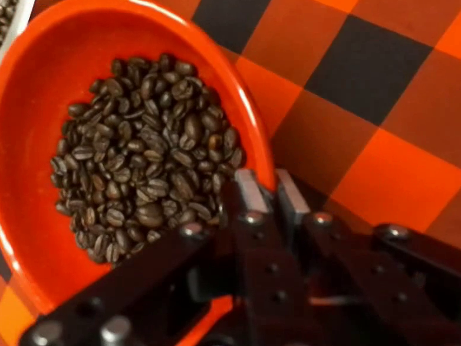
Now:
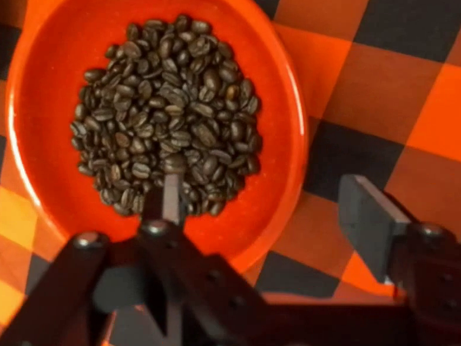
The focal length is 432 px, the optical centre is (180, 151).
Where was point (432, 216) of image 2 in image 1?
out of view
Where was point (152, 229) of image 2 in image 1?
on the gripper
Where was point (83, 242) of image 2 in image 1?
on the gripper
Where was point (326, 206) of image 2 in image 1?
out of view
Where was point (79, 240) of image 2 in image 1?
on the gripper
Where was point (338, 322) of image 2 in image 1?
on the gripper
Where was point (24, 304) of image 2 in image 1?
on the gripper
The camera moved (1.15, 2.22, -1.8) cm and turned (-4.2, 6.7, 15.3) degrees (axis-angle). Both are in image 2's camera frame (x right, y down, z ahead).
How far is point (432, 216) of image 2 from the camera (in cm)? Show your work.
Match in image 1: out of view, so can't triangulate
Estimated depth ≈ 21.7 cm
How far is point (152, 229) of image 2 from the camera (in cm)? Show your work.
Match in image 1: it moves with the camera, so can't triangulate
Estimated depth ≈ 12.1 cm
